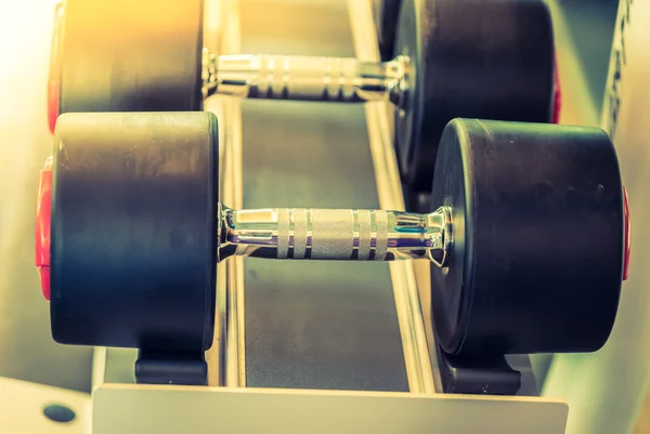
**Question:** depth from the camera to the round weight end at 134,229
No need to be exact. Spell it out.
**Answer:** Eighty-five centimetres

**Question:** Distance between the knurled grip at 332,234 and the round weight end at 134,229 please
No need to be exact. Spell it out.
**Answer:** Thirteen centimetres

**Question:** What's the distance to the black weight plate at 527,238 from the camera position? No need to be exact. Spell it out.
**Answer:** Eighty-six centimetres

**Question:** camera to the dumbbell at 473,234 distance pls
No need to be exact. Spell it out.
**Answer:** Eighty-six centimetres

